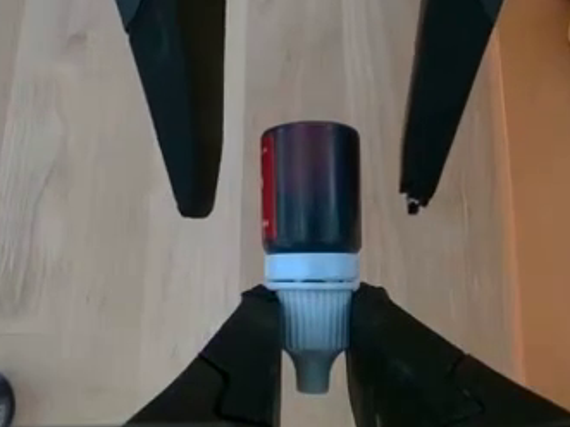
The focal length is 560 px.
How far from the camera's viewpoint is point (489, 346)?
8.32 inches

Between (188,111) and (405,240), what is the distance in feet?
0.470

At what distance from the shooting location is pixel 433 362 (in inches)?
2.90

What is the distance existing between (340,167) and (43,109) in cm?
24.1

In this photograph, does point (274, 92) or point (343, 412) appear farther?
point (274, 92)

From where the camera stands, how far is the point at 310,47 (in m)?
0.263

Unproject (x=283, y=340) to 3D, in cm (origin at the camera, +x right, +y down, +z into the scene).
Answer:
(0.0, 2.3, 10.3)

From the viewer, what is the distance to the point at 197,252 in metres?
0.251

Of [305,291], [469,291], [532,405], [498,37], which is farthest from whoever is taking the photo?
[498,37]

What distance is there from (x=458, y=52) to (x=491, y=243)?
14.0cm

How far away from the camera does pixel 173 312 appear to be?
0.246 m

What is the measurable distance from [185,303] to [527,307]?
139 millimetres

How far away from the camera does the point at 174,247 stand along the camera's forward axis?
10.01 inches

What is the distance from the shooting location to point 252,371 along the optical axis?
7.1 centimetres

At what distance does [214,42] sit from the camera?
12.2 cm

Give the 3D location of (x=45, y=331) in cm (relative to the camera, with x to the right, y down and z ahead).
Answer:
(-11.4, 5.6, 26.0)

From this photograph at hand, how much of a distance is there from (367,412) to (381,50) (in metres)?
0.198

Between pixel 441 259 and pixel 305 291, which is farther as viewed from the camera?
pixel 441 259

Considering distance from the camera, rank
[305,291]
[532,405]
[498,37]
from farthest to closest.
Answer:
1. [498,37]
2. [305,291]
3. [532,405]

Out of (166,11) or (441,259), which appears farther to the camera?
(441,259)

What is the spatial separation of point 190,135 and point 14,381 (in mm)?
209

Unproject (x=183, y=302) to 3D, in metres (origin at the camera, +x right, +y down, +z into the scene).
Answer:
(-0.045, 0.039, 0.247)

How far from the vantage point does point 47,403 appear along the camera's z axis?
250 mm
